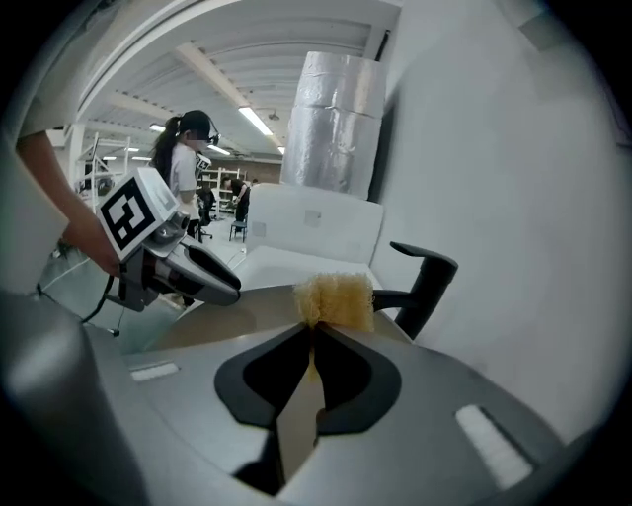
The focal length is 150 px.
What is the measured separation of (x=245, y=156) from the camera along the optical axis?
3644mm

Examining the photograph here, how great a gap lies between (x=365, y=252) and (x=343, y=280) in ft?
1.53

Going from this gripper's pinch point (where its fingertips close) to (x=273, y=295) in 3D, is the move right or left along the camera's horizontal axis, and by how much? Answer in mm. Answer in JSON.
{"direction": "left", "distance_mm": 53}

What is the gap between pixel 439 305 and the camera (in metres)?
0.21

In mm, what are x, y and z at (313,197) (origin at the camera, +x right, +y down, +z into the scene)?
(-3, -187, 508)

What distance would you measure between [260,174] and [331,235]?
4.30 meters

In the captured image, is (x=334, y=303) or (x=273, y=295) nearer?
(x=334, y=303)

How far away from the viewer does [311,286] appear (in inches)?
4.48

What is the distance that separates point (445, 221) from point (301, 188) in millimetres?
449

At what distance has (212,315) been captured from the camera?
16.7 centimetres

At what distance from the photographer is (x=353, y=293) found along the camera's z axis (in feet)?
0.38

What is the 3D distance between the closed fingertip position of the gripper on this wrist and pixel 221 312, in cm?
14.1

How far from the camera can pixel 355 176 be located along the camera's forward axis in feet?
1.73

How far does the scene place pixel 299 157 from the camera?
0.52m

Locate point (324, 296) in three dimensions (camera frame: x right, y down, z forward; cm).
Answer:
(0.8, 3.7, 11.2)

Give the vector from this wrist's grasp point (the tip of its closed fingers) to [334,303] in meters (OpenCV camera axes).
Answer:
(0.023, -0.010, 0.006)

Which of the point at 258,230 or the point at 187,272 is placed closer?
the point at 187,272

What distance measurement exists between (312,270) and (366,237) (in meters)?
0.24

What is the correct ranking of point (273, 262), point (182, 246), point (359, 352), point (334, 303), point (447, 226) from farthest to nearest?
point (273, 262) → point (447, 226) → point (182, 246) → point (334, 303) → point (359, 352)

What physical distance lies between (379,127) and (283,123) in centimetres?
321.0

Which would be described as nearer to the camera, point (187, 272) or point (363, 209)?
point (187, 272)

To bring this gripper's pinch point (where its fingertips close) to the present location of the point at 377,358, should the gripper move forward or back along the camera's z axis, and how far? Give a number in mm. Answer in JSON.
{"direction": "back", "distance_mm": 51}

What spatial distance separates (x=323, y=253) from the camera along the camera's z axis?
1.838 feet

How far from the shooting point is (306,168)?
0.53m

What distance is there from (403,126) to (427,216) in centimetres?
40.1

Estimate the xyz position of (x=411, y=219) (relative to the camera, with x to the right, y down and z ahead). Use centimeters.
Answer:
(25.6, -7.9, 34.6)

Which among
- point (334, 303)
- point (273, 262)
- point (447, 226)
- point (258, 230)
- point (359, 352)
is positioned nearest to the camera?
point (359, 352)
